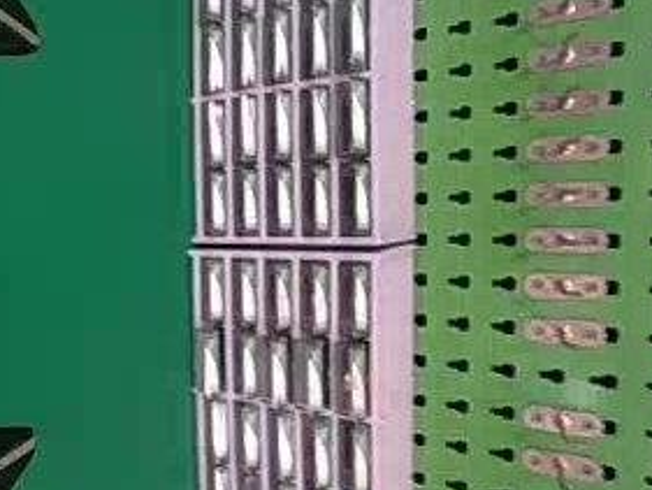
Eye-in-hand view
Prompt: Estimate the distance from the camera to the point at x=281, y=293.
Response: 52 centimeters

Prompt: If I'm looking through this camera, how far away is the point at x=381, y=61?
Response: 50 centimeters

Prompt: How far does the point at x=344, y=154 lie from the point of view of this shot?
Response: 49 centimeters

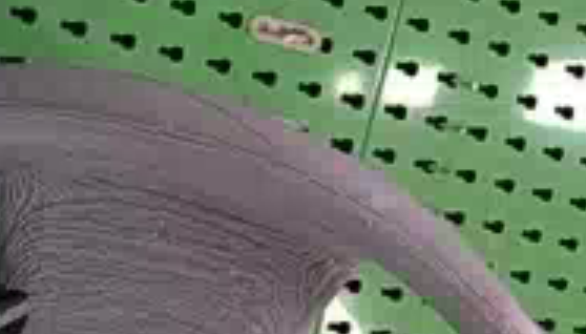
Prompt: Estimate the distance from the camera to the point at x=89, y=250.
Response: 17 centimeters

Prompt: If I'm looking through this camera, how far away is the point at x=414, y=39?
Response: 73 centimeters

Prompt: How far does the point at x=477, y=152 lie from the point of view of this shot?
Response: 76 centimeters

